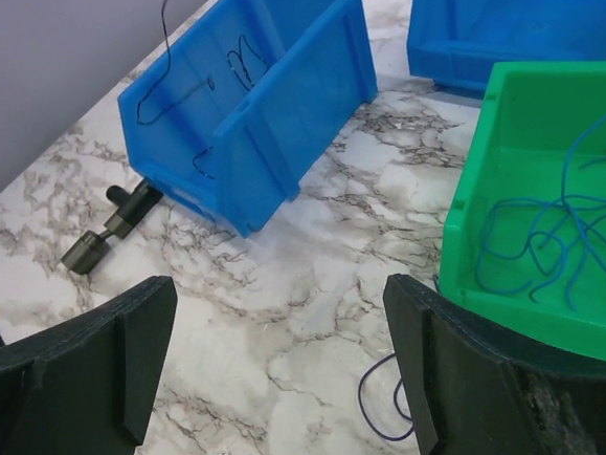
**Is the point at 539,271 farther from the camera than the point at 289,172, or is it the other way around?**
The point at 289,172.

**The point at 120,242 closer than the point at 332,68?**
No.

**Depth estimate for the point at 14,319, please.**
423 mm.

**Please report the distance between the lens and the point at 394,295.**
147 mm.

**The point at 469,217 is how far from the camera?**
242 mm.

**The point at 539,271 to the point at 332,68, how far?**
232 mm.

